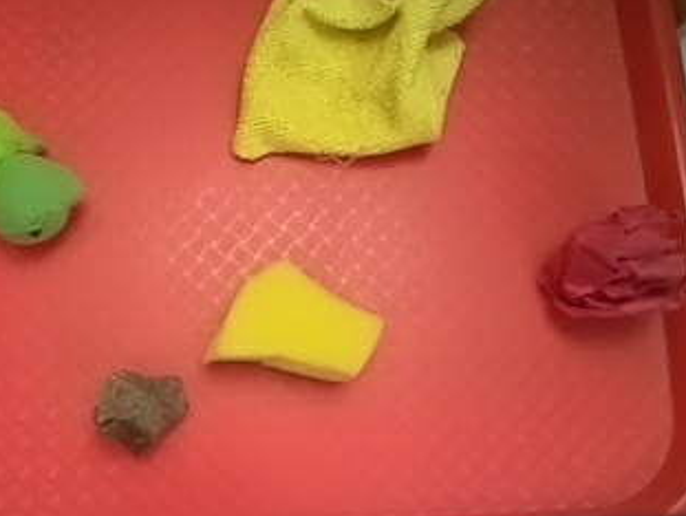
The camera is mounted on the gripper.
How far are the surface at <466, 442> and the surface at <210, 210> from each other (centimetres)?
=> Roughly 14.0 centimeters in a straight line.
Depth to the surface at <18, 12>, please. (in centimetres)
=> The camera is 30.6 centimeters from the surface at <18, 12>.
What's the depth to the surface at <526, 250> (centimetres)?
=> It's roughly 31.6 centimeters from the lens.
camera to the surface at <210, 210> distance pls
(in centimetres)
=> Roughly 29.9 centimeters from the viewpoint.
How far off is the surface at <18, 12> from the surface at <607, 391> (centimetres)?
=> I get 29.6 centimeters.
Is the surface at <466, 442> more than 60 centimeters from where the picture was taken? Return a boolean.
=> False
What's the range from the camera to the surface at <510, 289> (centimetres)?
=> 31.1 centimeters from the camera.
